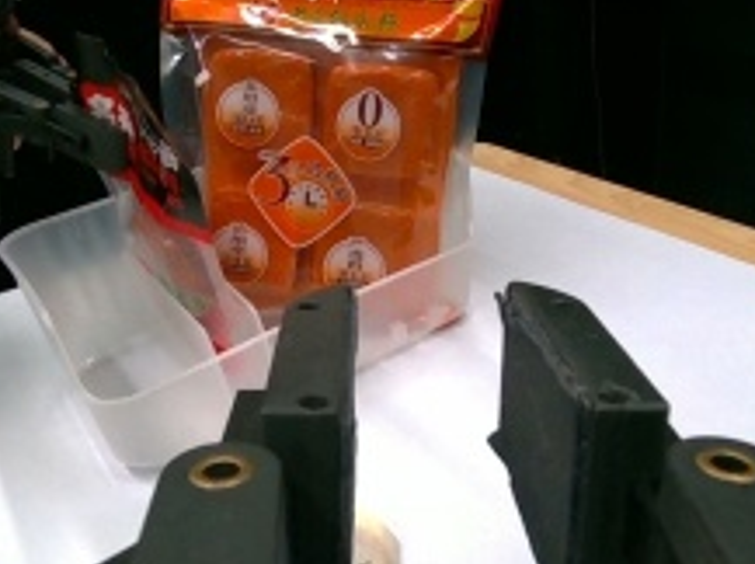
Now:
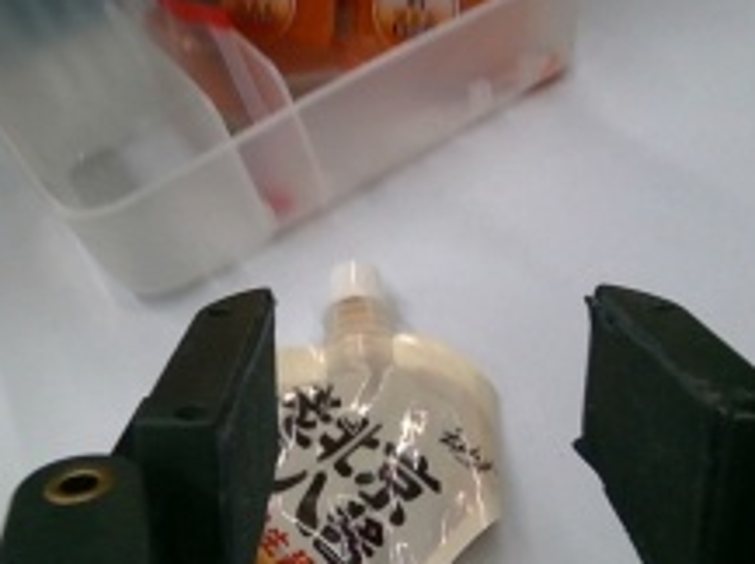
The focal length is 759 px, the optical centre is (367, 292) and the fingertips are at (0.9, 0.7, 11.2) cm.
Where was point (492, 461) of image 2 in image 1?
out of view
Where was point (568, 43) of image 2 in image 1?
[464, 297]
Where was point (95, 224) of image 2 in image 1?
[110, 410]
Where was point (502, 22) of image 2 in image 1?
[416, 281]
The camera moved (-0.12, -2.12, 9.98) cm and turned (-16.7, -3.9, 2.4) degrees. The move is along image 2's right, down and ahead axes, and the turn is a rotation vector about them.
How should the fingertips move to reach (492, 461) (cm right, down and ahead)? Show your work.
Match in image 1: out of view, so can't triangulate
Depth by eye: about 19.4 cm
Right of the camera = (x - centre x) * depth / focal length = (492 - 367) * 19.4 / 759 = 3.2 cm
Down from the camera = (y - centre y) * depth / focal length = (461 - 292) * 19.4 / 759 = 4.3 cm
From the fingertips = (right, down, depth) - fingertips = (3.2, 4.3, 19.4) - (0.9, 0.7, 11.2) = (2.3, 3.6, 8.2) cm
Between the fingers? no
